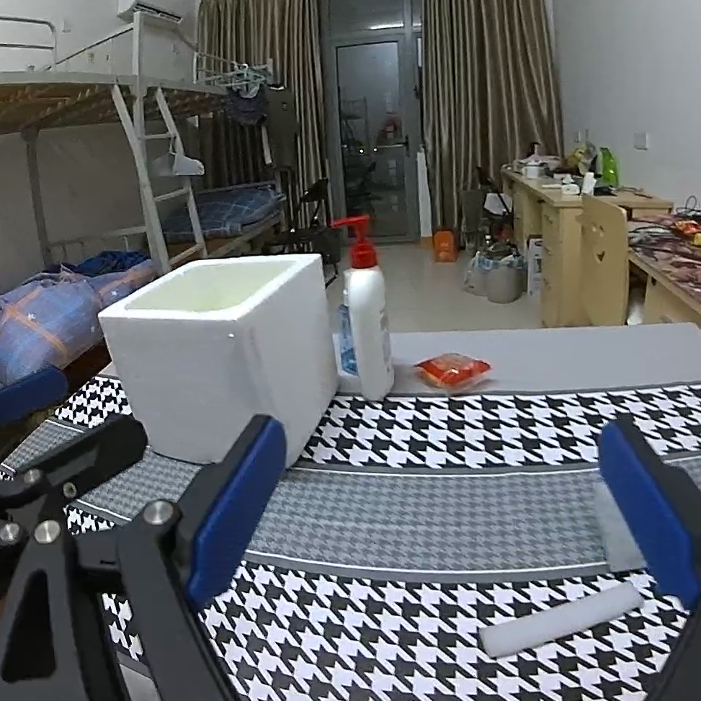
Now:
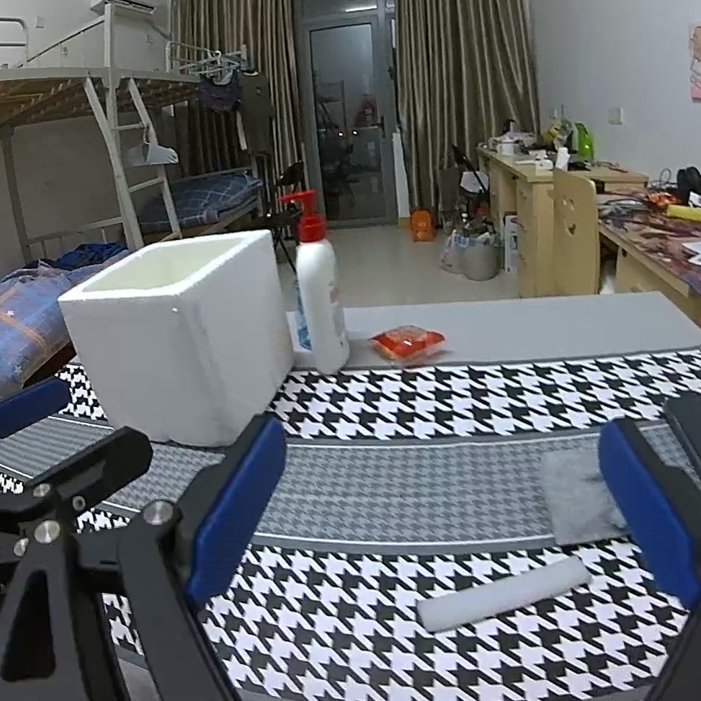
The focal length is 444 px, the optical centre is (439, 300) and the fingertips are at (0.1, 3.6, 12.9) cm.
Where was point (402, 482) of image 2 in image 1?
[457, 511]
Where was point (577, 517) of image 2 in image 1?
[629, 545]
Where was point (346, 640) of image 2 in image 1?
[408, 667]
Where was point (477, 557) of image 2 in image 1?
[534, 585]
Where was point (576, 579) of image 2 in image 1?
[628, 604]
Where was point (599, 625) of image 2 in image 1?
[650, 646]
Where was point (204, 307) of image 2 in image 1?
[259, 333]
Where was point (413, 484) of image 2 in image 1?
[468, 513]
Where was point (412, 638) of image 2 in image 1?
[475, 664]
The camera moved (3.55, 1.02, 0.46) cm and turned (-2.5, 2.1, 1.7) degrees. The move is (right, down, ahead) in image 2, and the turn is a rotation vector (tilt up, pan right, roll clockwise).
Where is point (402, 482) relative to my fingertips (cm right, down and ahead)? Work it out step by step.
Same point in image 1: (457, 511)
Lens distortion: too large to triangulate
Estimated depth ≈ 32.7 cm
Right of the camera ≈ -2.9 cm
Down from the camera ≈ 14.3 cm
From the fingertips = (right, down, depth) - fingertips = (-2.9, 14.3, 32.7) - (0.1, 3.6, 12.9) = (-3.0, 10.7, 19.8) cm
Between the fingers? no
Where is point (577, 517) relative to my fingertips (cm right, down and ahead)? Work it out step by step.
Same point in image 1: (629, 545)
Lens distortion: too large to triangulate
Estimated depth ≈ 26.1 cm
Right of the camera ≈ 9.2 cm
Down from the camera ≈ 14.5 cm
From the fingertips = (right, down, depth) - fingertips = (9.2, 14.5, 26.1) - (0.1, 3.6, 12.9) = (9.1, 10.9, 13.2) cm
Between the fingers? no
